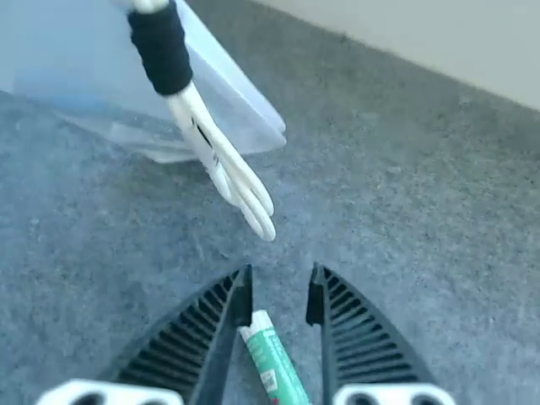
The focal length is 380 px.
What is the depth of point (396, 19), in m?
0.40
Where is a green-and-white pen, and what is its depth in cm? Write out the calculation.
Pixel: (274, 365)
Edge pixels: (257, 370), (288, 355)
Span in the image = √((288 - 257)² + (370 - 355)²) = 34 px
Physical span ≈ 2.0 cm
Depth = focal length · physical span / span in the image = 380 · 2.0 / 34 = 22.4 cm
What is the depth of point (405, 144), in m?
0.35
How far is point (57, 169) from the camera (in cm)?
31.4
